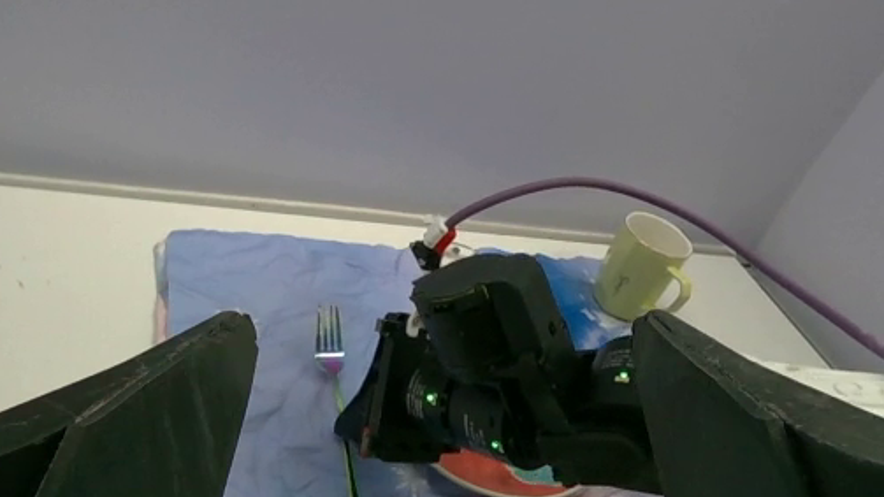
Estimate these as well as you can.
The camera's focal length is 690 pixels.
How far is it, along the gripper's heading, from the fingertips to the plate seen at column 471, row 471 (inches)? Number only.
4.8
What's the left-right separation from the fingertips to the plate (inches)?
right 0.3
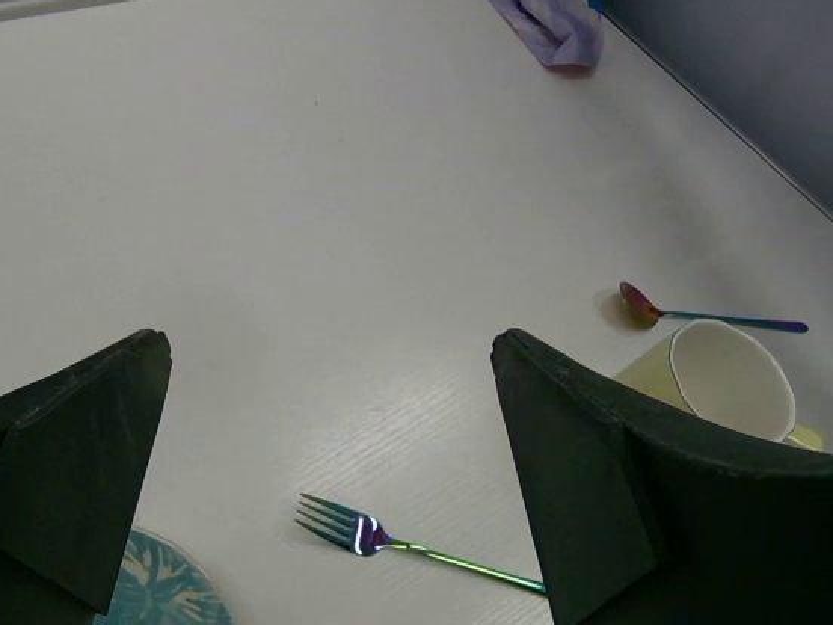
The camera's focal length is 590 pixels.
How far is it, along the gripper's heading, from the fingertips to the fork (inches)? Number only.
1.0
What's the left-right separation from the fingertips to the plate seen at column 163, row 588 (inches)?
left 3.8
